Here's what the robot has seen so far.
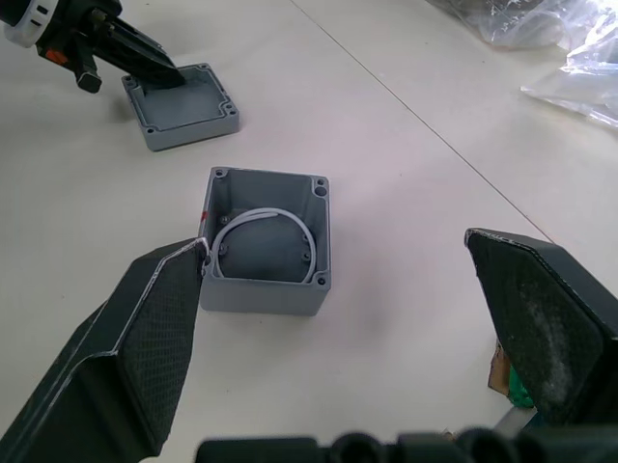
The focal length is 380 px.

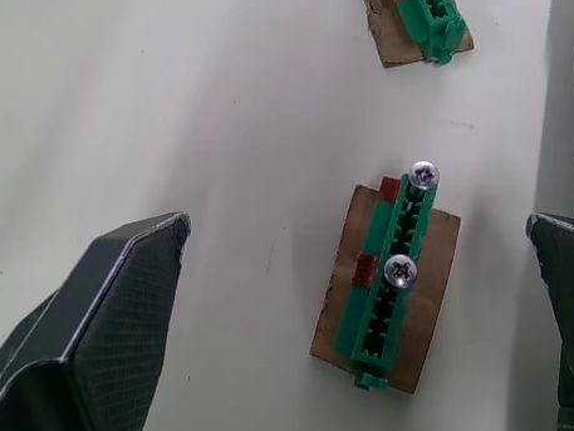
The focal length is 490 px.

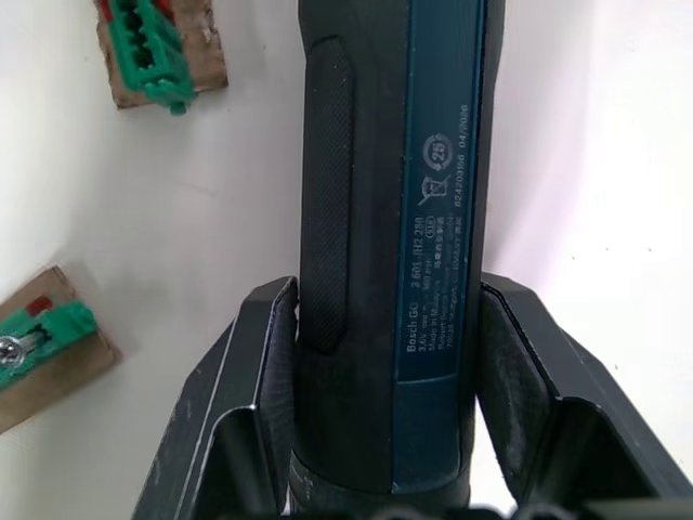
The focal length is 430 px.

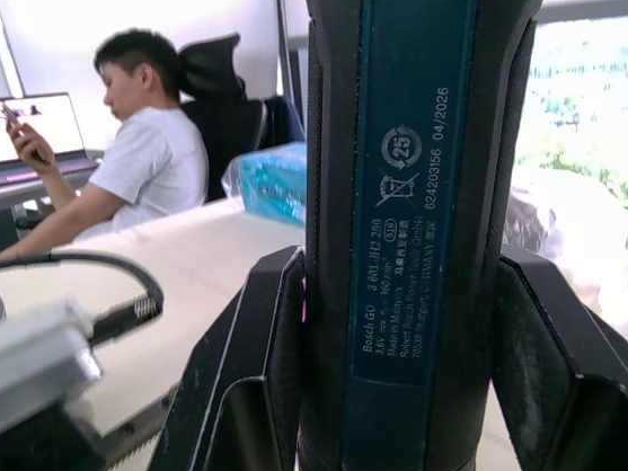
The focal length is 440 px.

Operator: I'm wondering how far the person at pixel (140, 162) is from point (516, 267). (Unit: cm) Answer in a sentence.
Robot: As the crow flies, point (516, 267) to the person at pixel (140, 162) is 95.1 cm.
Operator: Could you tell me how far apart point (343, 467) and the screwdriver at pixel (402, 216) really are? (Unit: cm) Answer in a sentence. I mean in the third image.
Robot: A straight line from point (343, 467) to the screwdriver at pixel (402, 216) would be 5.0 cm long.
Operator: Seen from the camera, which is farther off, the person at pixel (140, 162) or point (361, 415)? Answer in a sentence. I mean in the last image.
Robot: Comparing how far the person at pixel (140, 162) and point (361, 415) are from the camera, the farther is the person at pixel (140, 162).
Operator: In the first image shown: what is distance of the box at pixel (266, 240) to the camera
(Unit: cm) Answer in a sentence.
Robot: The range from the camera to the box at pixel (266, 240) is 20.6 cm.
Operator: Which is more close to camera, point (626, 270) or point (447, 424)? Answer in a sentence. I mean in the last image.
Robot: Between point (626, 270) and point (447, 424), the one more in the foreground is point (447, 424).
